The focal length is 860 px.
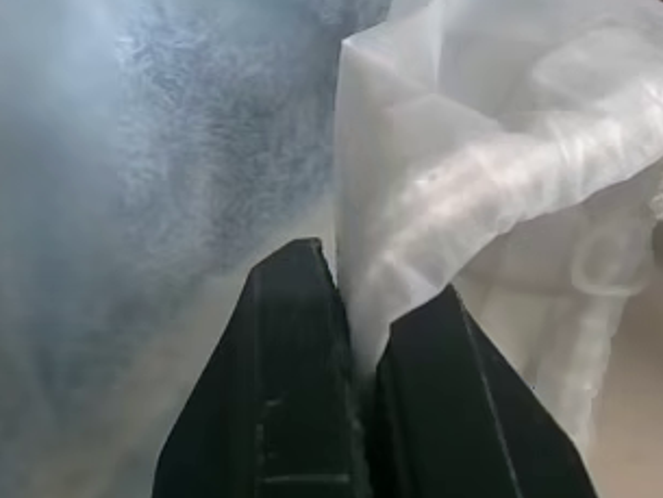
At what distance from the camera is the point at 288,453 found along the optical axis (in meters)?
0.061

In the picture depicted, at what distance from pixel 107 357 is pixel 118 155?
44mm

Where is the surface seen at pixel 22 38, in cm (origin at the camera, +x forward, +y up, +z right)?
(18.1, 4.6, -6.8)

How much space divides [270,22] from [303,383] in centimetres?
14.9

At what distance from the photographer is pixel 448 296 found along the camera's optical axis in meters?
0.072

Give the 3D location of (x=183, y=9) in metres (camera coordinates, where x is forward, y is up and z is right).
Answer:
(0.196, 0.056, -0.035)

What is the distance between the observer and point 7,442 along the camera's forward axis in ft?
0.471

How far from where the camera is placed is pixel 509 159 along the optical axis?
78 mm

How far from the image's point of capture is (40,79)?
17.8 centimetres

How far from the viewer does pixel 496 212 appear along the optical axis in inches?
3.01

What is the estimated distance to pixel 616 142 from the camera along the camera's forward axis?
0.087 metres

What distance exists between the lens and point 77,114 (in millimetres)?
176

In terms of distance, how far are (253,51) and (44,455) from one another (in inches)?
3.96

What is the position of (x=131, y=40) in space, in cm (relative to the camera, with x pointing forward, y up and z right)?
(18.9, 4.7, -4.5)

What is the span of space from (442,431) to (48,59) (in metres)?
0.146

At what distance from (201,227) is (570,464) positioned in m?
0.118

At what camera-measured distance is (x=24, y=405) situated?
147 mm
